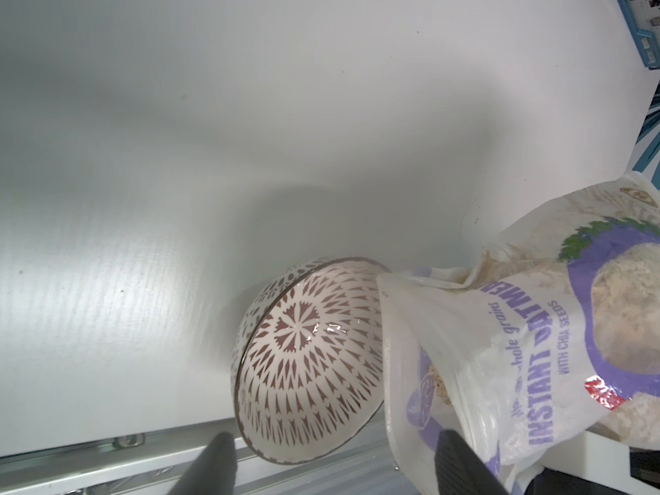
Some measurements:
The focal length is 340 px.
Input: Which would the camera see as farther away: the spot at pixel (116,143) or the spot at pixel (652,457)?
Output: the spot at pixel (652,457)
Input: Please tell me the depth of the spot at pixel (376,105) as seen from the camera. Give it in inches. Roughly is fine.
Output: 9 inches
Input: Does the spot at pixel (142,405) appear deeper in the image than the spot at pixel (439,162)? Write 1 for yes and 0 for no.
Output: 0
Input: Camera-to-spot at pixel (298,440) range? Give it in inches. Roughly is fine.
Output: 8 inches
